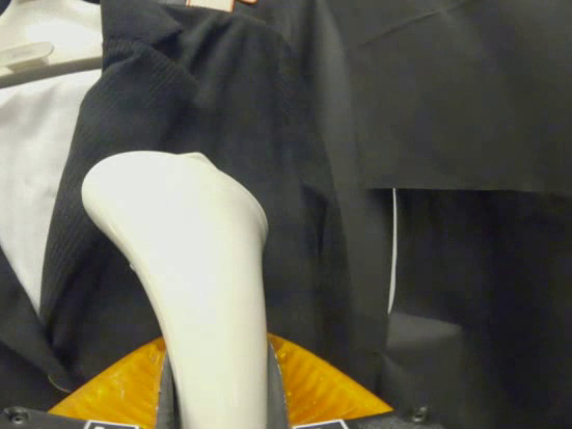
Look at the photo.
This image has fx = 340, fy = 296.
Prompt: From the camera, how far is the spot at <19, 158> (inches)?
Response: About 5.9 inches.

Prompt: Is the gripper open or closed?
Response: I can't tell for sure from this view.

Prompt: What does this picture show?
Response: A smooth white, curved object sticks up in front of dark clothing with a white garment or cloth at the left, with orange parts at the bottom edge.

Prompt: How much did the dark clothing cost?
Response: The photo can't tell us that.

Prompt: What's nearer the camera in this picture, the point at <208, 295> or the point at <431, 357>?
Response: The point at <208, 295>.

